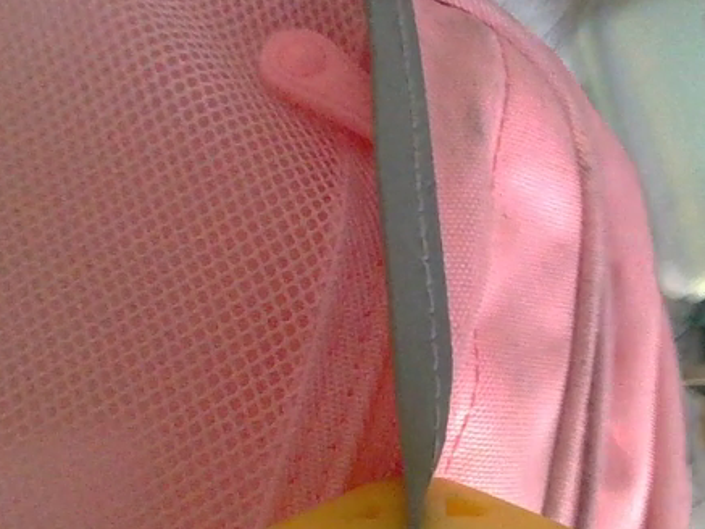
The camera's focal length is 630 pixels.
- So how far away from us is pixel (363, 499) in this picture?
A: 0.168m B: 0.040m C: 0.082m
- C: 0.082m
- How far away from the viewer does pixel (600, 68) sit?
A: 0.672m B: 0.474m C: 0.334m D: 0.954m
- C: 0.334m
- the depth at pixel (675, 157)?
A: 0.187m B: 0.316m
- B: 0.316m
